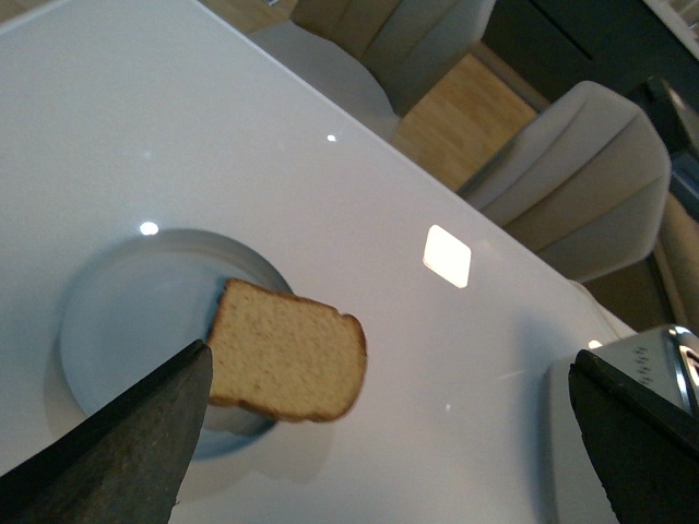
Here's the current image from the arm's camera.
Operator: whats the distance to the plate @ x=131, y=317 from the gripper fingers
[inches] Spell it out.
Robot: Twelve inches
